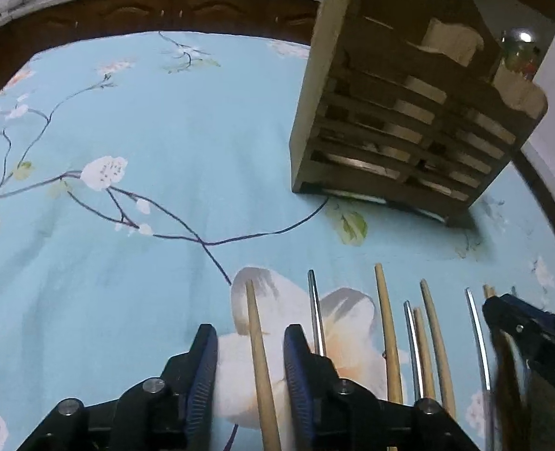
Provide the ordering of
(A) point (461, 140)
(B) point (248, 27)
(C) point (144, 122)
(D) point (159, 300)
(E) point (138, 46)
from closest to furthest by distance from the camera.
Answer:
1. (D) point (159, 300)
2. (A) point (461, 140)
3. (C) point (144, 122)
4. (E) point (138, 46)
5. (B) point (248, 27)

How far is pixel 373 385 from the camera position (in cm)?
12.1

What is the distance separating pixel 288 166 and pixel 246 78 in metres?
0.143

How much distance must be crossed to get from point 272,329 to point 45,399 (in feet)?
0.373

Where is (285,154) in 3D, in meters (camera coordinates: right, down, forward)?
(0.006, -0.051, 0.207)

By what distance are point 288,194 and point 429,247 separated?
0.107 meters

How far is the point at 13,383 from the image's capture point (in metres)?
0.076

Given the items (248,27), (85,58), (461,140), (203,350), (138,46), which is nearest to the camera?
(203,350)

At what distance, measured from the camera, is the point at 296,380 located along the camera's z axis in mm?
95

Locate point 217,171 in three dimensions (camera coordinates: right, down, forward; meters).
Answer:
(-0.038, -0.035, 0.182)

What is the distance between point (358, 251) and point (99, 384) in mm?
154

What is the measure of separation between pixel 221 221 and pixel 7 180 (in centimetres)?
16.8

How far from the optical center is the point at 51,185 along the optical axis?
14.7 centimetres

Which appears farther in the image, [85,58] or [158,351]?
[85,58]

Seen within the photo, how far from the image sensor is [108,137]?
183 millimetres

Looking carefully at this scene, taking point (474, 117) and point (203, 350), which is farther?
point (474, 117)

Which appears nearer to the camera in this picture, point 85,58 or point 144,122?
point 144,122

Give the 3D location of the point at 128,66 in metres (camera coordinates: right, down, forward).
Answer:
(-0.162, -0.187, 0.263)

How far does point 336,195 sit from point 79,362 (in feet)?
0.584

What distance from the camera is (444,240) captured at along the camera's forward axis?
0.647 feet

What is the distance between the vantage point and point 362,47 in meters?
0.112

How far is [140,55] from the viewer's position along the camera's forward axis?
28.6 cm

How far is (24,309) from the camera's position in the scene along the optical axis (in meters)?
0.099
